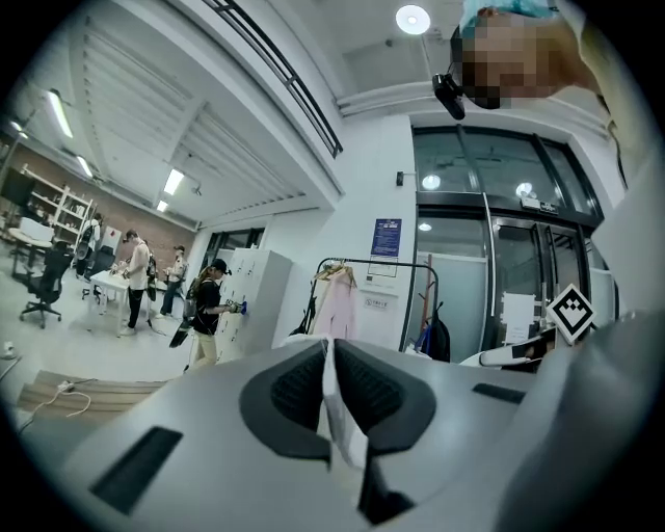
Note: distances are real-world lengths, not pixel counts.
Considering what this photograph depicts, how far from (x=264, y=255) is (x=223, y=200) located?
2436mm

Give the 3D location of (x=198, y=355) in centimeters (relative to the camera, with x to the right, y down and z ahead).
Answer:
(-157.1, 110.9, 136.5)

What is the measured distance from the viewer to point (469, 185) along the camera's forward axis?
1777 millimetres

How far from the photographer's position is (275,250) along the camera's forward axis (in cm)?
253.6

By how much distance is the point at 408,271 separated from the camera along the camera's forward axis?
150.8 centimetres

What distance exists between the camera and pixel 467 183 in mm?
1802

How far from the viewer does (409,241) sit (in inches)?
62.23

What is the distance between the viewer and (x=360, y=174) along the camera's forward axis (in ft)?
7.182

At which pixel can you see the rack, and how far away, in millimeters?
(372,262), 1307 millimeters

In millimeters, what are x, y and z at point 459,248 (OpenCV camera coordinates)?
(1617, -171, 1671)

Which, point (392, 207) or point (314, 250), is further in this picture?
point (314, 250)

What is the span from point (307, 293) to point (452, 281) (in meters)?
1.799

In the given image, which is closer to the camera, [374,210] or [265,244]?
[374,210]

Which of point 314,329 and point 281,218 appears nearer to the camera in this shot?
point 314,329

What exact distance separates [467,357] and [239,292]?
2.926 m

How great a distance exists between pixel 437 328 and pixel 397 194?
5.227 feet

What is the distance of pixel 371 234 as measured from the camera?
181.6cm

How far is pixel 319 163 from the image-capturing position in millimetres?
1746
